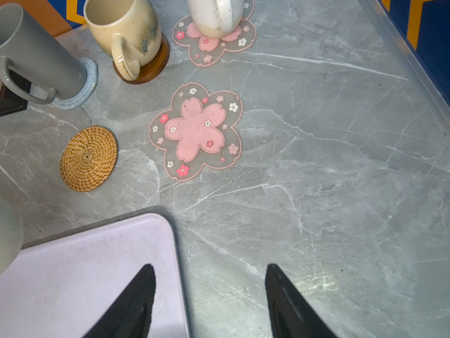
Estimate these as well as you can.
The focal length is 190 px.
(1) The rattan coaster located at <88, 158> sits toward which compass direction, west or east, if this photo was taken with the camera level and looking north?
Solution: West.
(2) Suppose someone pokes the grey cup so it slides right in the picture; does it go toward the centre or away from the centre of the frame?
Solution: Toward the centre.
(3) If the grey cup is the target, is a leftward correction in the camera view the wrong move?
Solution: No.
